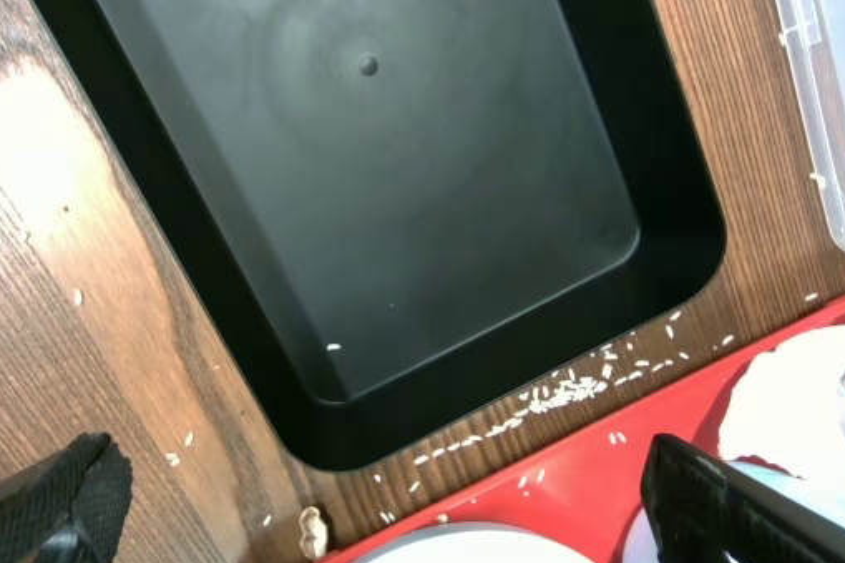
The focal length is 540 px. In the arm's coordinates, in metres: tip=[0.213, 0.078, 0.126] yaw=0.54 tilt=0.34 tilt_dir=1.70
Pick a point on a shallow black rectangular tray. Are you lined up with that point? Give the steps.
Shallow black rectangular tray: pixel (405, 140)
Spot straight below the gripper: (338, 306)
Error right in the image ≈ 0.028 m
Error up in the image ≈ 0.068 m
Image right, in the arm's axes = (cos(yaw), sin(yaw)) = (cos(0.54), sin(0.54)) = (0.858, 0.514)
Image up, in the arm's axes = (-sin(yaw), cos(yaw)) = (-0.514, 0.858)
Move = error right * image right + error up * image up = 0.028 * (0.858, 0.514) + 0.068 * (-0.514, 0.858) = (-0.011, 0.073) m
New position = tip + move = (0.213, 0.078) + (-0.011, 0.073) = (0.202, 0.151) m
Distance to move = sqrt((-0.011)^2 + 0.073^2) = 0.074 m
Lined up (within 0.02 m)? 0.074 >= 0.02, so no
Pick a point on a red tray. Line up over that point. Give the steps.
Red tray: pixel (578, 509)
Spot straight below the gripper: (338, 306)
Error right in the image ≈ 0.117 m
Error up in the image ≈ -0.105 m
Image right, in the arm's axes = (cos(yaw), sin(yaw)) = (cos(0.54), sin(0.54)) = (0.858, 0.514)
Image up, in the arm's axes = (-sin(yaw), cos(yaw)) = (-0.514, 0.858)
Move = error right * image right + error up * image up = 0.117 * (0.858, 0.514) + (-0.105) * (-0.514, 0.858) = (0.154, -0.030) m
New position = tip + move = (0.213, 0.078) + (0.154, -0.030) = (0.367, 0.048) m
Distance to move = sqrt(0.154^2 + (-0.030)^2) = 0.157 m
Lined up to begin with (within 0.02 m)? 0.157 >= 0.02, so no
